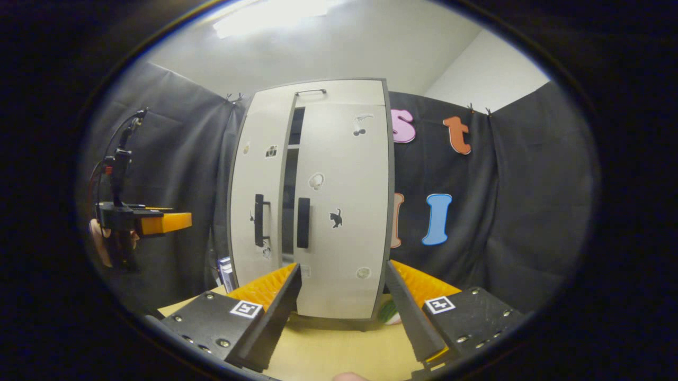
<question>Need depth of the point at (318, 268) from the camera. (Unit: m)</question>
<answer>About 0.458 m from the camera.</answer>
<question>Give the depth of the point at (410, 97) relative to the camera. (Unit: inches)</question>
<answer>About 32.7 in from the camera.</answer>
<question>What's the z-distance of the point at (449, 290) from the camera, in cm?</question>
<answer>That's 8.0 cm.</answer>
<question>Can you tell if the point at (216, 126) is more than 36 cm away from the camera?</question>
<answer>yep</answer>
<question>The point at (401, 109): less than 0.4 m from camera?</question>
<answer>nope</answer>
